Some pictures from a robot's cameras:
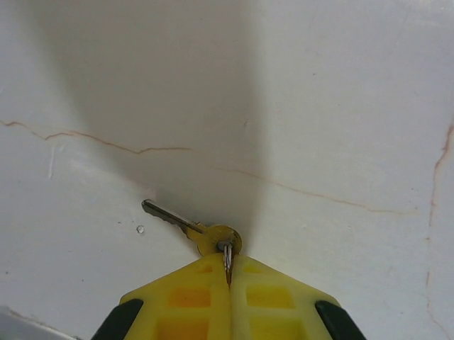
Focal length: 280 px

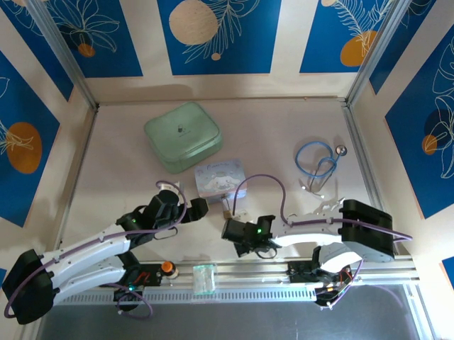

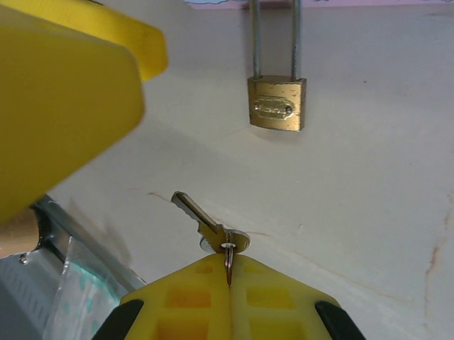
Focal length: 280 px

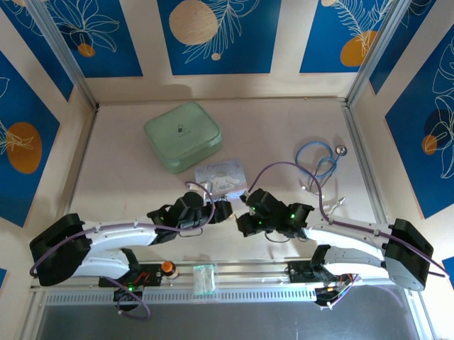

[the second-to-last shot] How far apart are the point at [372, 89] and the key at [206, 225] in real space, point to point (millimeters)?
Around 107 millimeters, point to point.
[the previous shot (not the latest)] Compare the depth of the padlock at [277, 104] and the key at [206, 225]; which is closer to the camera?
Closer: the key
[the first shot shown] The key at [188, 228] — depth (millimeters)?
Estimated at 91 millimeters.
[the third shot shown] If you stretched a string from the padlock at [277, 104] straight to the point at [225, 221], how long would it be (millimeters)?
That's roughly 78 millimeters.
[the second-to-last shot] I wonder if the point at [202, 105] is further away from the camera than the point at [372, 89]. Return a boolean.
True
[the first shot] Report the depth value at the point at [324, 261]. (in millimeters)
The camera is 92 millimeters from the point at [324, 261].
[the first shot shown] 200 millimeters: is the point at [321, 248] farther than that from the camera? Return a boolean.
False
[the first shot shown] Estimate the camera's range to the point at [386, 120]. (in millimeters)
82 millimeters or so.
